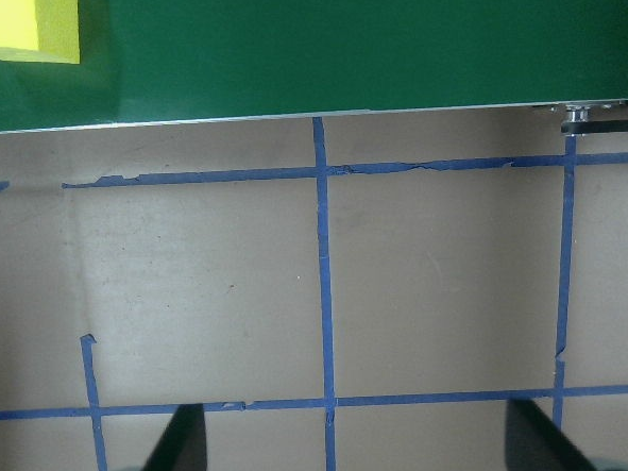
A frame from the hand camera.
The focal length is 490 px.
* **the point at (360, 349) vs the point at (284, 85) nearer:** The point at (284, 85)
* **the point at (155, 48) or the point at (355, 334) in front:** The point at (155, 48)
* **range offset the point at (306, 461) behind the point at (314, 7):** 15.2 centimeters
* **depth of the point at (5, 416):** 52.3 centimeters
